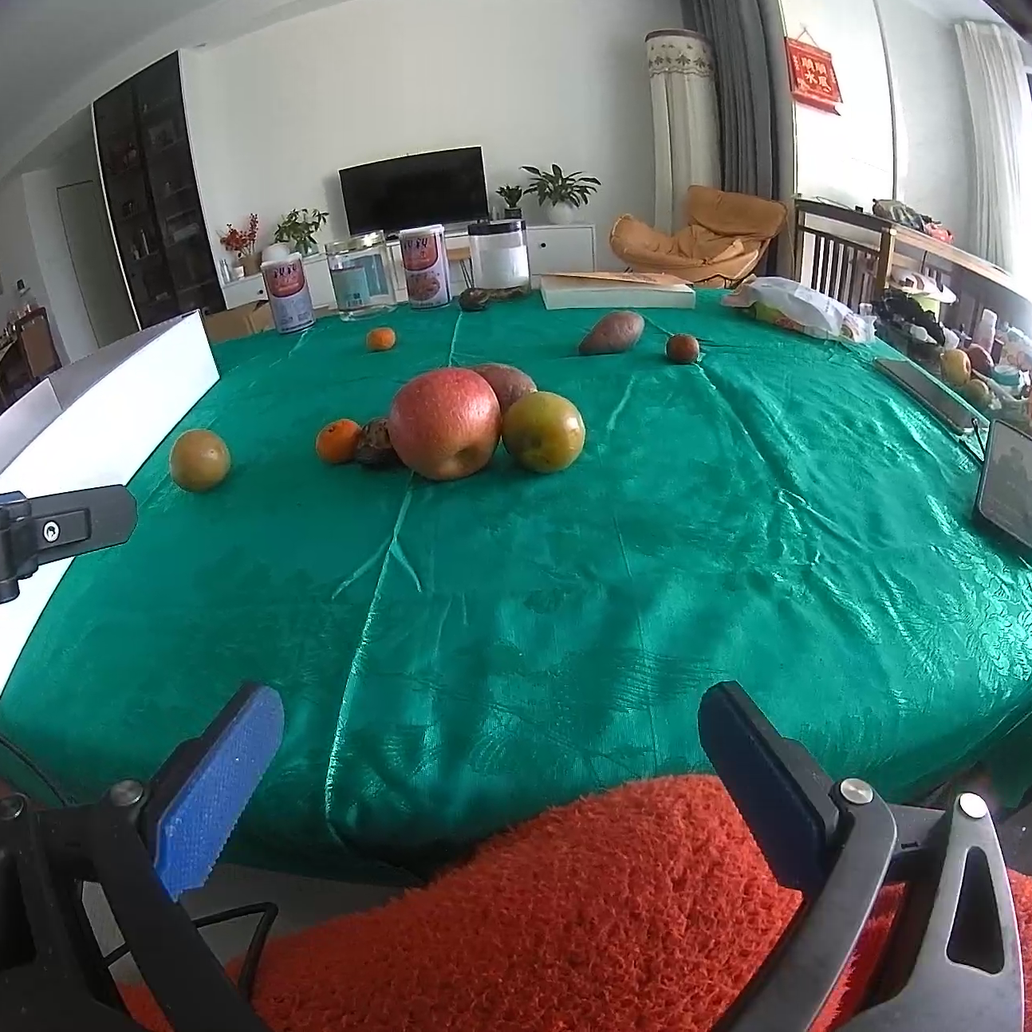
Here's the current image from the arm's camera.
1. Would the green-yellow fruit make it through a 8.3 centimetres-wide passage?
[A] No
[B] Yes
[B] Yes
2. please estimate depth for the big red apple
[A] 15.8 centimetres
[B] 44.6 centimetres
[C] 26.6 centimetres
[C] 26.6 centimetres
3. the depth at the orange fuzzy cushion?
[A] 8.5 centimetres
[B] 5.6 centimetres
[A] 8.5 centimetres
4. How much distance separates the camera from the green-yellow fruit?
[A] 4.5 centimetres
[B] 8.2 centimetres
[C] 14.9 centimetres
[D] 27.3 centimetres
[D] 27.3 centimetres
